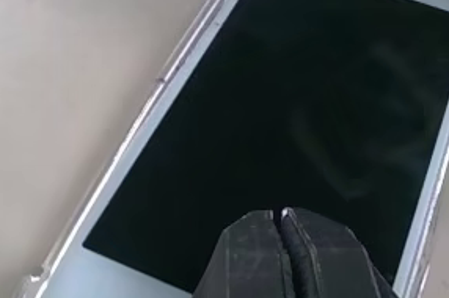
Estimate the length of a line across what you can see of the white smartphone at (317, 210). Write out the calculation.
Physical size: about 6.3 cm
Edges: (149, 101), (423, 278)
Apparent size = sqrt((423 - 149)^2 + (278 - 101)^2) = 326 px
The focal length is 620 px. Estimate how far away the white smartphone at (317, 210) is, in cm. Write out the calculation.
Depth = focal length * physical size / apparent size = 620 * 6.3 / 326 = 12.0 cm
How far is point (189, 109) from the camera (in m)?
0.122
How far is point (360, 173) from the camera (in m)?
0.117
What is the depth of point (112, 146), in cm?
12.5
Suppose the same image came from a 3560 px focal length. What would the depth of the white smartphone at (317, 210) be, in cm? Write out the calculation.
Depth = focal length * physical size / apparent size = 3560 * 6.3 / 326 = 68.8 cm
